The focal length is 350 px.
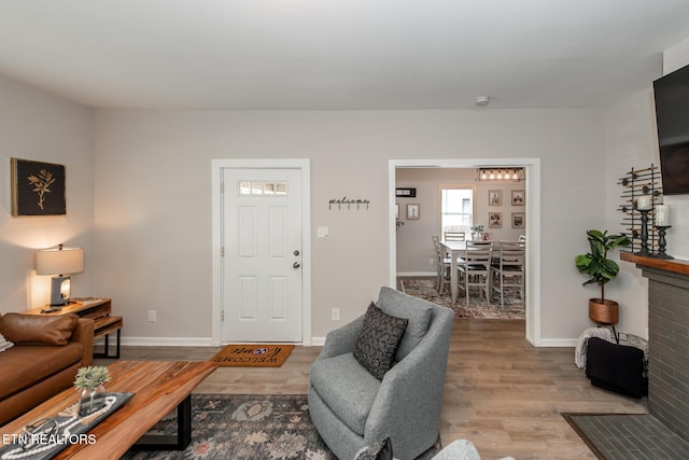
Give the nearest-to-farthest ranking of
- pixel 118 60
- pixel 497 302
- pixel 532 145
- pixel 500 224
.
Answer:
pixel 118 60
pixel 532 145
pixel 497 302
pixel 500 224

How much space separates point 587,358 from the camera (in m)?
2.92

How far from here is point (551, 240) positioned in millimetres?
3695

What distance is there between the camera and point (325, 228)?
148 inches

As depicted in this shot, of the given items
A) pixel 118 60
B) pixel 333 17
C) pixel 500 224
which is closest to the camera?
pixel 333 17

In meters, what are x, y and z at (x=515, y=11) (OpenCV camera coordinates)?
(0.93, -1.19, 1.91)

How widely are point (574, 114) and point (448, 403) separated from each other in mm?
3144

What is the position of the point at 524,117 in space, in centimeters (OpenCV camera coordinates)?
(189, -117, 369)

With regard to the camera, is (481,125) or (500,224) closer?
(481,125)

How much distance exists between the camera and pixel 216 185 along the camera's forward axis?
3754 mm

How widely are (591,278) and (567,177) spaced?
1079mm

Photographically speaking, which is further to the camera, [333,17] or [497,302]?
[497,302]

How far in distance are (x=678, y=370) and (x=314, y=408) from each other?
7.67 ft

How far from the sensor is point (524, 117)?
145 inches

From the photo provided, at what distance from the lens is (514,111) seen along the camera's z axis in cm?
369

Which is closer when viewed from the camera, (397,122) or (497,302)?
(397,122)

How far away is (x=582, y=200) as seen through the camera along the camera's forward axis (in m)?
3.67

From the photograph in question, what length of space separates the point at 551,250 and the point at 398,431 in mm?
2773

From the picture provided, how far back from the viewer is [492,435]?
2238mm

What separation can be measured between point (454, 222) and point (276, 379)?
611cm

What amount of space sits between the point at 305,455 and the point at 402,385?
0.75 metres

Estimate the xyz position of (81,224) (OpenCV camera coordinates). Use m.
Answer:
(-2.69, -0.05, 3.60)

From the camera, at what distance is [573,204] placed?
367cm
